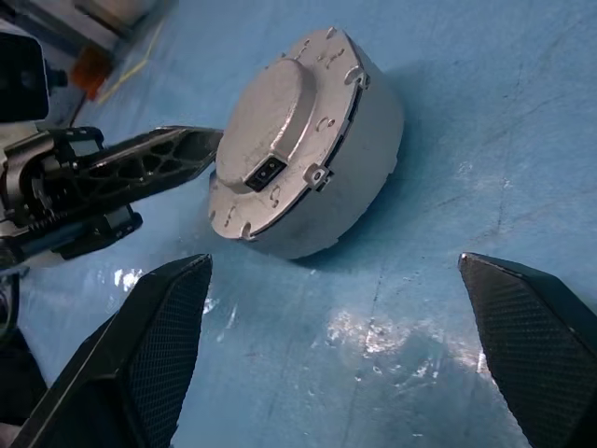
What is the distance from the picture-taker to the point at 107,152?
16.7cm

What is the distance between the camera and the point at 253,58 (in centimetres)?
27.5

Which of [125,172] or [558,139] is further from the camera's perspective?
[125,172]

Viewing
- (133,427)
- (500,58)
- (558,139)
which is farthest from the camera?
(500,58)

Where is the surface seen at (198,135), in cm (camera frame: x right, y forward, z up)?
(-4.4, 17.2, 4.1)

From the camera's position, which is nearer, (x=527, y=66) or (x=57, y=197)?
(x=527, y=66)

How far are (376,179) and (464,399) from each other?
0.237 feet

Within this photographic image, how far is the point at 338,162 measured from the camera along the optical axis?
0.385 feet

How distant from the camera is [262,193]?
13.4cm

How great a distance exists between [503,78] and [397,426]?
12.4 cm

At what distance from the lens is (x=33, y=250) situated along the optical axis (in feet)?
0.537

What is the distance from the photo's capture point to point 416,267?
0.413 feet

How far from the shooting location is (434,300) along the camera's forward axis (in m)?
0.118

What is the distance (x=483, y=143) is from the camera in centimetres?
12.7

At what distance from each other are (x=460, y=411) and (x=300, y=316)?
72 millimetres

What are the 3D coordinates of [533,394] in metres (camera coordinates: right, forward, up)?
(0.047, 0.071, -0.034)

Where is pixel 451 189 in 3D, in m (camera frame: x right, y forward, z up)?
(0.055, 0.129, 0.012)

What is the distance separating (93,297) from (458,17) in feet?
1.189

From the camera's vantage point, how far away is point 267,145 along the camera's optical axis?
129 mm

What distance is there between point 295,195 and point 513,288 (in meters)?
0.066

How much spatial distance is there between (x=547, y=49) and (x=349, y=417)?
0.470 ft

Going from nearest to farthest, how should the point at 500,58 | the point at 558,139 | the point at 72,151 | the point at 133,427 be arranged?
1. the point at 133,427
2. the point at 558,139
3. the point at 500,58
4. the point at 72,151

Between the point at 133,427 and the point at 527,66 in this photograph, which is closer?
the point at 133,427
